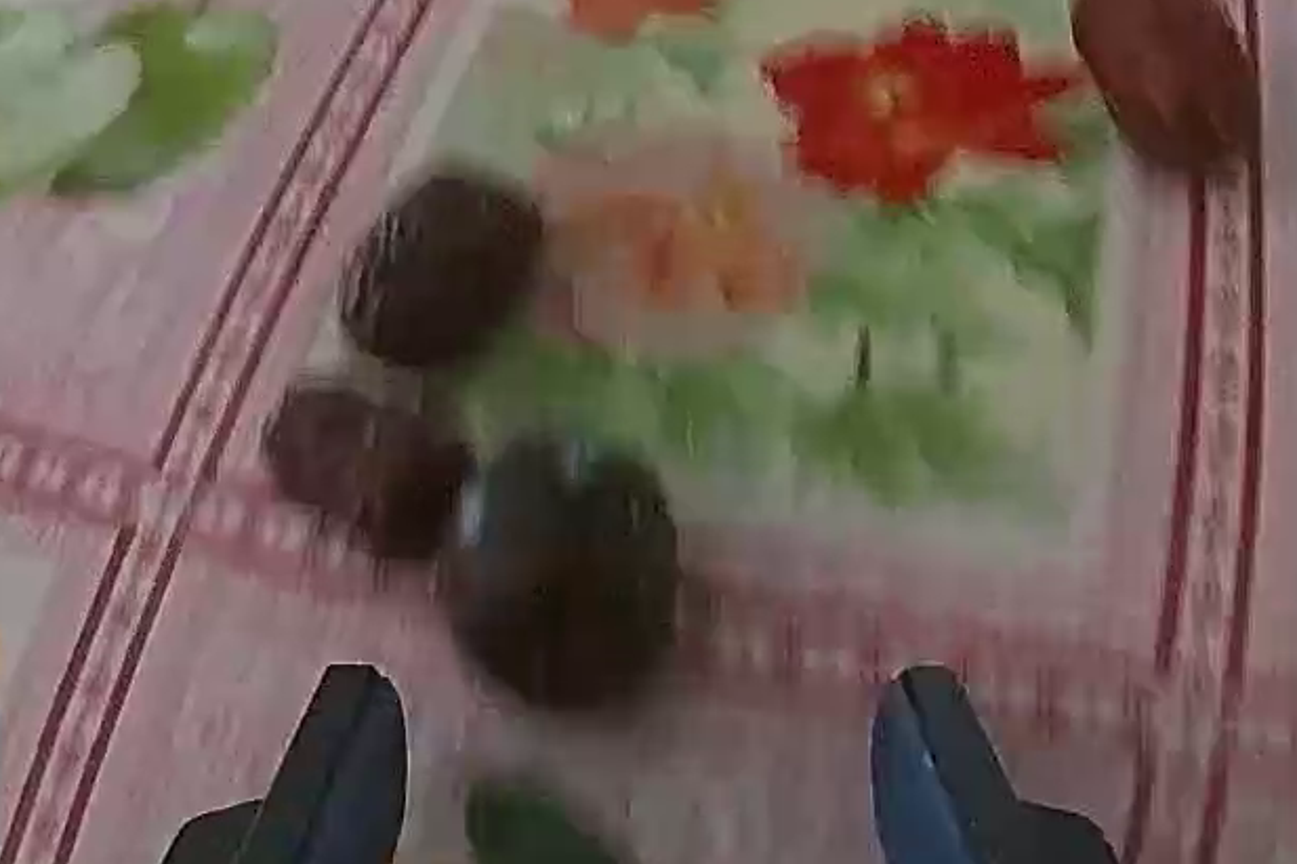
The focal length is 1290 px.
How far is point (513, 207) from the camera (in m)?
0.149
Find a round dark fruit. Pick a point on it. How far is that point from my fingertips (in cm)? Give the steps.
Where the fingertips would meet: pixel (634, 725), depth ≈ 12.9 cm
Round dark fruit: pixel (556, 577), depth ≈ 11.7 cm
Ahead = object depth - fingertip depth = 11.7 - 12.9 = -1.2 cm
Right of the fingertips ≈ -0.7 cm
Down from the fingertips ≈ -1.8 cm
Straight-line distance = √(ahead² + right² + down²) = √((-1.2)² + (-0.7)² + (-1.8)²) = 2.3 cm
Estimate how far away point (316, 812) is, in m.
0.093
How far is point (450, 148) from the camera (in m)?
0.174
